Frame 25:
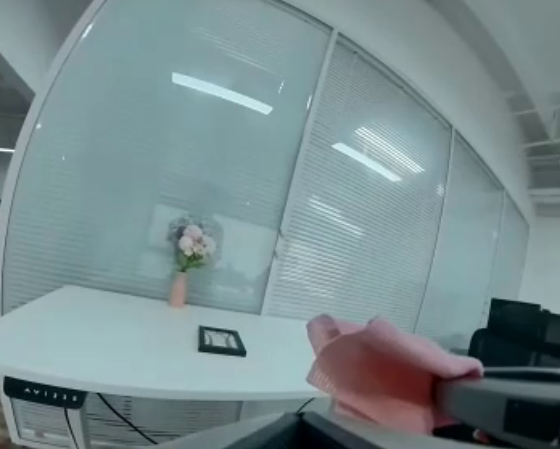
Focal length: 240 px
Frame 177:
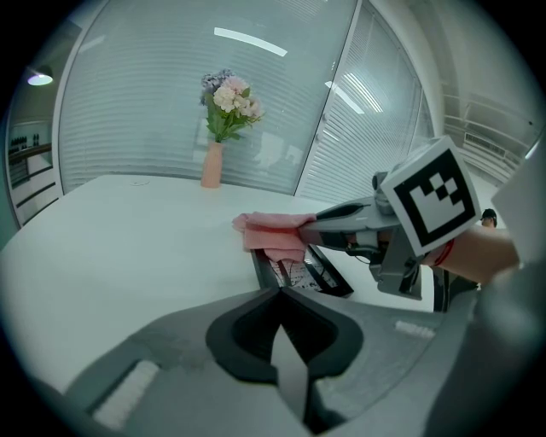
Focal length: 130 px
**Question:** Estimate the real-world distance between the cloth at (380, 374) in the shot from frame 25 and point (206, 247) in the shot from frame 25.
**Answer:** approximately 0.73 metres

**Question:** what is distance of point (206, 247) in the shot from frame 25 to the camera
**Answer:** approximately 0.78 metres

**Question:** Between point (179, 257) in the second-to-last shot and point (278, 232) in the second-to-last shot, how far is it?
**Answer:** approximately 0.43 metres

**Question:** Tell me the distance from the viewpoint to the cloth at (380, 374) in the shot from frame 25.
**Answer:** approximately 0.12 metres

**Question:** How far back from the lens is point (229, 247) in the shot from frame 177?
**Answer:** approximately 0.16 metres

